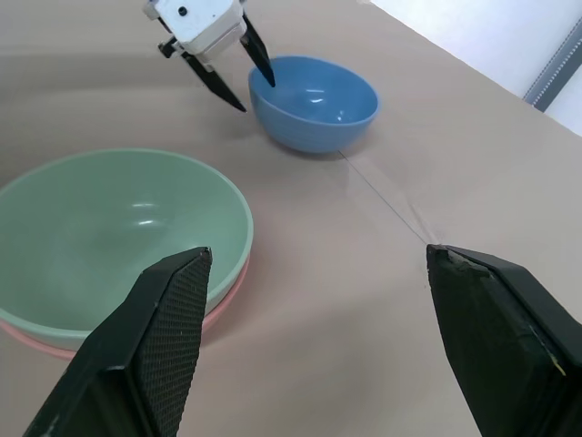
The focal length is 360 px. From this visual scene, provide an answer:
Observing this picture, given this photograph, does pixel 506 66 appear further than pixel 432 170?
Yes

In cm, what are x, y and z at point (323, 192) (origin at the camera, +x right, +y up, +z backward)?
(3.5, 2.4, -33.5)

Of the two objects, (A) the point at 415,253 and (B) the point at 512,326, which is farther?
(A) the point at 415,253

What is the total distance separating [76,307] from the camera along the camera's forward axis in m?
0.21

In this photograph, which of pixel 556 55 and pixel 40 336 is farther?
pixel 556 55

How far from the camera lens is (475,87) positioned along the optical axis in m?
0.63

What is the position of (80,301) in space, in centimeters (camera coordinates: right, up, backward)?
(-12.7, -5.2, -21.9)

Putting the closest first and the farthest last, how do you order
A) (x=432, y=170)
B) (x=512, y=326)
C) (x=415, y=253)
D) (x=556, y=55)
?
(x=512, y=326)
(x=415, y=253)
(x=432, y=170)
(x=556, y=55)

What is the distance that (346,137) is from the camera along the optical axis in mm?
336

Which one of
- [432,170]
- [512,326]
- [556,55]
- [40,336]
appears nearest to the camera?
[512,326]

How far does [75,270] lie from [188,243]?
0.241 feet

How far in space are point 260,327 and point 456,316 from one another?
16.8cm

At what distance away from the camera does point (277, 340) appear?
23.0cm

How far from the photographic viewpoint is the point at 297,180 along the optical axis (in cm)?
33.8

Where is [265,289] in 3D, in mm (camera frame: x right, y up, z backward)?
(-14, -50, -253)

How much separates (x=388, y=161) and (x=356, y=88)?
0.292 ft

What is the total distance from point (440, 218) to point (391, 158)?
0.286 feet

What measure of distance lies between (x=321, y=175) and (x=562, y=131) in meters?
0.51

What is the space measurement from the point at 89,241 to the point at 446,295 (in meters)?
0.23

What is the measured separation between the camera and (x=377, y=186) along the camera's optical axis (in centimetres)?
35.8

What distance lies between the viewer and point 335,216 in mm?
317

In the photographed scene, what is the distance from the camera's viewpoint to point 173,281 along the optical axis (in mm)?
74

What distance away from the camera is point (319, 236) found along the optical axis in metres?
0.30
